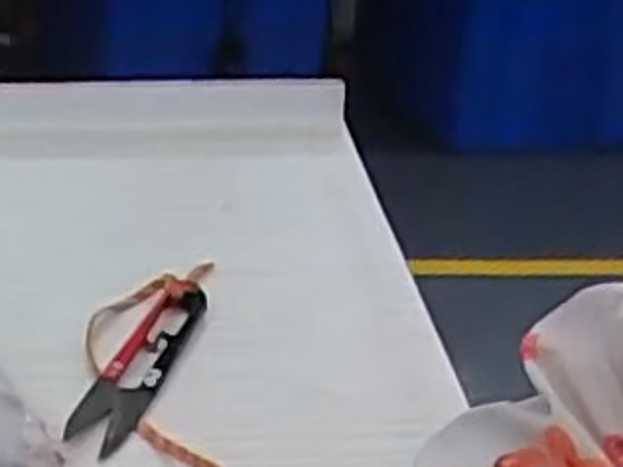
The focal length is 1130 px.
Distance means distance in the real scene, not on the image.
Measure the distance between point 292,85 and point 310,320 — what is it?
0.718 feet

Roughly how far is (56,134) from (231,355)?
235 mm

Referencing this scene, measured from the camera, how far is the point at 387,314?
1.541 ft

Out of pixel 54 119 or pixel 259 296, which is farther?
pixel 54 119

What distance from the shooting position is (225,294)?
47.4cm

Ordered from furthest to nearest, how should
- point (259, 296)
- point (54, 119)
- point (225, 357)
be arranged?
point (54, 119) → point (259, 296) → point (225, 357)

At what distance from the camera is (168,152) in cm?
61.3

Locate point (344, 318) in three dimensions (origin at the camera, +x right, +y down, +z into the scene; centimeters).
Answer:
(1.3, 3.5, 46.9)

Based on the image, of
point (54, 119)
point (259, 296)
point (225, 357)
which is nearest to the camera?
point (225, 357)

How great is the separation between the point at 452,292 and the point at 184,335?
6.582ft

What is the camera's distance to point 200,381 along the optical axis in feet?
1.371

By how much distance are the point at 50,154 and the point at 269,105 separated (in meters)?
0.130

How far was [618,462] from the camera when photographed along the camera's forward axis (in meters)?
0.248

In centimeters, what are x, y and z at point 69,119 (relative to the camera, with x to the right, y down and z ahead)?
(-13.7, -6.5, 62.9)

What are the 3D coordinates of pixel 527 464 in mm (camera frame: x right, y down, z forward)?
(47, 51, 261)

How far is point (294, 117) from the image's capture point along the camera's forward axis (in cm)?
64.7

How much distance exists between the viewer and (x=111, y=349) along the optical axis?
425mm

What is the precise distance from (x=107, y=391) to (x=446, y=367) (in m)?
0.135

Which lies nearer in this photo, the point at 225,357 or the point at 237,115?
the point at 225,357

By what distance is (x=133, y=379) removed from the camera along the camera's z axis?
40.8cm

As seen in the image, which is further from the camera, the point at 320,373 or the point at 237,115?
the point at 237,115

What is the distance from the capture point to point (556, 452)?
0.828 ft

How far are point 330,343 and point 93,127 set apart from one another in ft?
0.806
